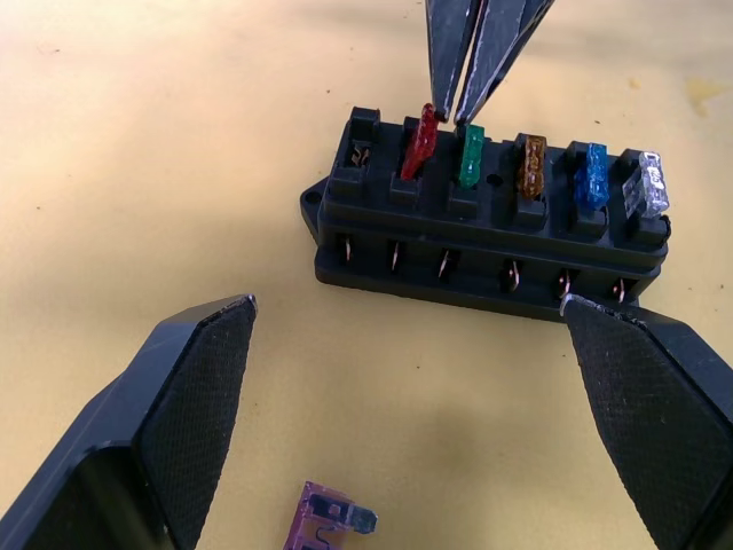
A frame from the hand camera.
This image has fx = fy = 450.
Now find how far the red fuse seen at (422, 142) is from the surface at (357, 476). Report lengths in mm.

87 mm.

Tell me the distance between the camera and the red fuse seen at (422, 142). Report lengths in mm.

121 mm.

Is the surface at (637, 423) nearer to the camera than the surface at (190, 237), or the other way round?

The surface at (637, 423).

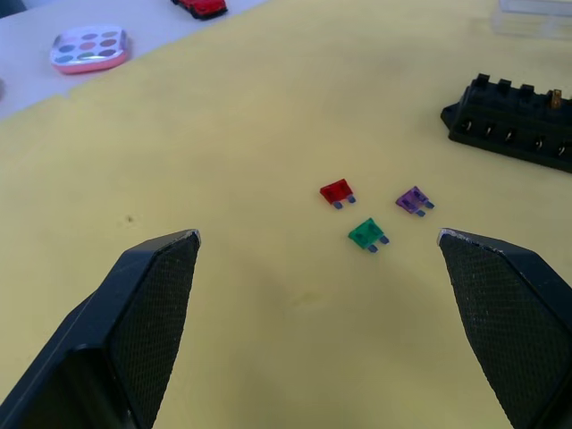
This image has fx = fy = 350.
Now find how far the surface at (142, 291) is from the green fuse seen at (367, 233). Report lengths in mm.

163 mm.

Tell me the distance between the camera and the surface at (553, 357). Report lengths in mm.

60 mm.

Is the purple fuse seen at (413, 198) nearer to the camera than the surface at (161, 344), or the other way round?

The surface at (161, 344).

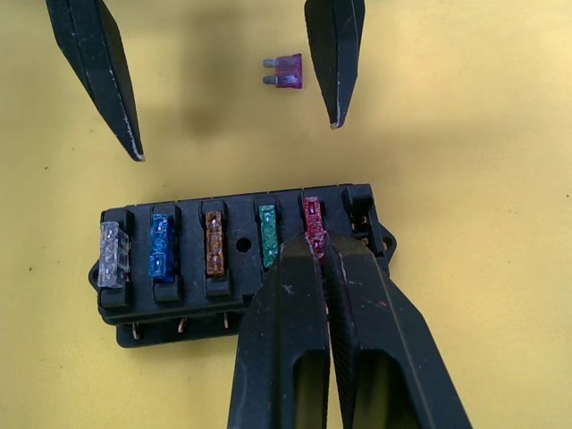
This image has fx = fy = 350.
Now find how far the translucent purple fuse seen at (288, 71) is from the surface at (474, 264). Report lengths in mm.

118 mm.

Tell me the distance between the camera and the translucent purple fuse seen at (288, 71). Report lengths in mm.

163 mm.

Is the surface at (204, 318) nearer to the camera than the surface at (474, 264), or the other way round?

The surface at (204, 318).

